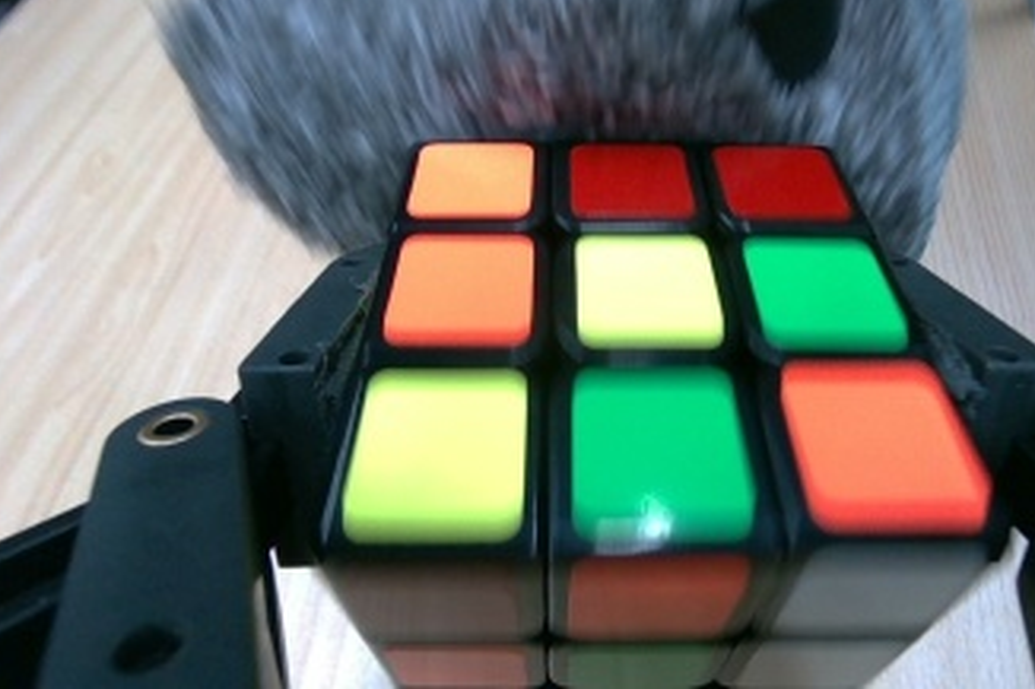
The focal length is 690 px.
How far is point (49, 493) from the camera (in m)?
0.236
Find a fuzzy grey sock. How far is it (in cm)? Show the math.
Location: (350, 58)
Edge pixels: (192, 92), (960, 92)
Apparent size = 960 - 192 = 768 px
Actual size ≈ 12.1 cm
Depth = focal length · actual size / apparent size = 690 · 12.1 / 768 = 10.9 cm
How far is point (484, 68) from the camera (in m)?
0.097
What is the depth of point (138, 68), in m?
0.392
